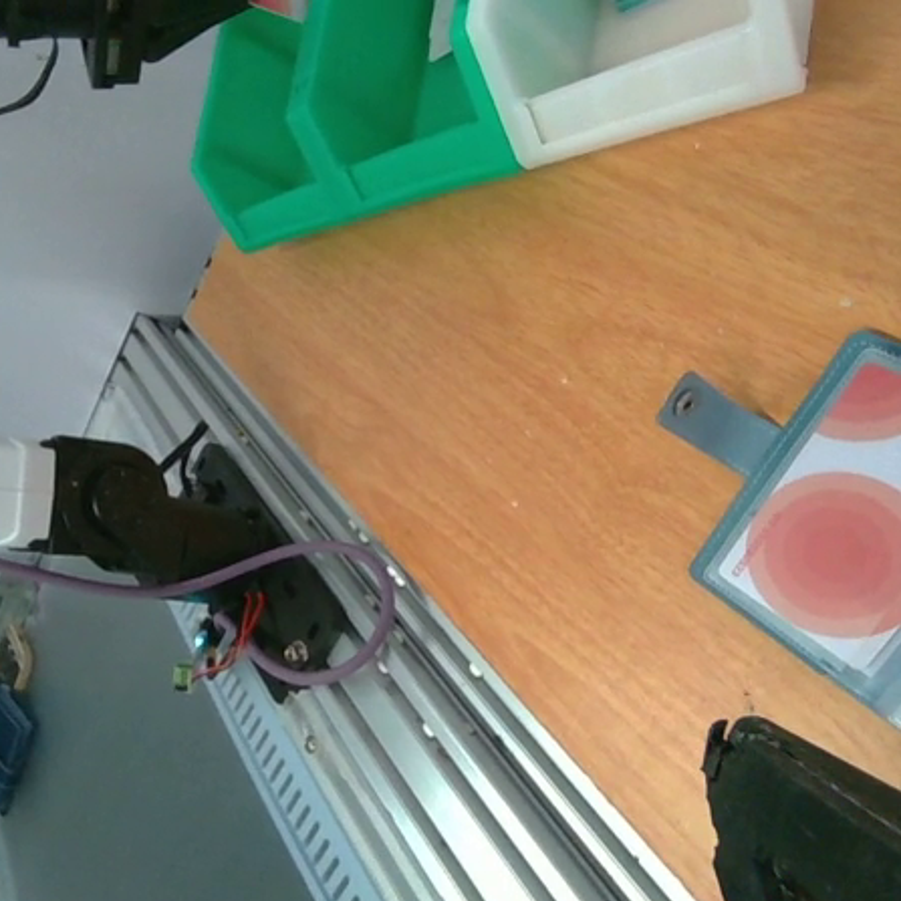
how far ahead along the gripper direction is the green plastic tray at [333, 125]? The green plastic tray is 40.4 centimeters ahead.
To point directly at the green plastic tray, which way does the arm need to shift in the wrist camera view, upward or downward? It's up.
